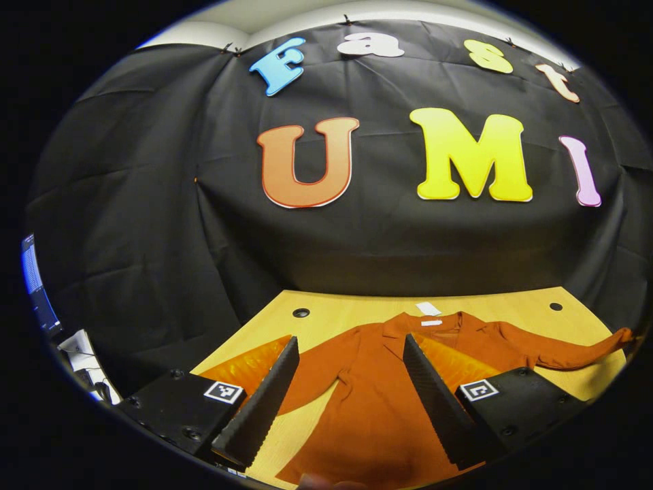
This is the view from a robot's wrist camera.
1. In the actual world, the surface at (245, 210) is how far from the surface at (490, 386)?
709 millimeters
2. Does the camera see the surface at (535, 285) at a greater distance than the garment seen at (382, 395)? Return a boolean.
true
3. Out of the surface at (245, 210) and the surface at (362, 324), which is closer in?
the surface at (362, 324)
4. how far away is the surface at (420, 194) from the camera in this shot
490 millimeters
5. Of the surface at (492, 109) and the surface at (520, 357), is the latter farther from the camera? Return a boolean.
false
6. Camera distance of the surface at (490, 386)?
51 millimeters
